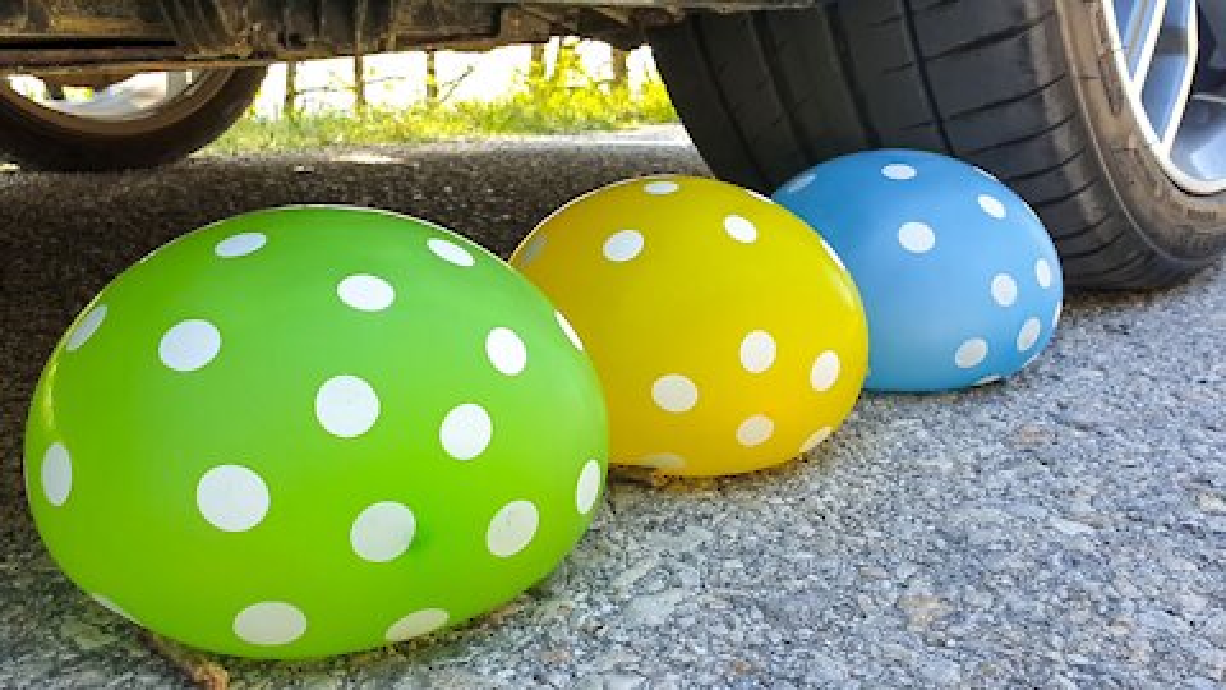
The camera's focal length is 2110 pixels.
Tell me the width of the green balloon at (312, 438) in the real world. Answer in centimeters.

21.6 centimeters

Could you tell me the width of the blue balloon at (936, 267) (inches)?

7.7 inches

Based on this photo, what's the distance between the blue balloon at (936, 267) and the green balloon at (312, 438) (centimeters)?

56.6 centimeters

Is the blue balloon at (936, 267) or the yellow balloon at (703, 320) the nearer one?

the yellow balloon

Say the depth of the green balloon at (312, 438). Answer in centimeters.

100.3 centimeters

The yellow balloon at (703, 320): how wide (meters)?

0.208 meters

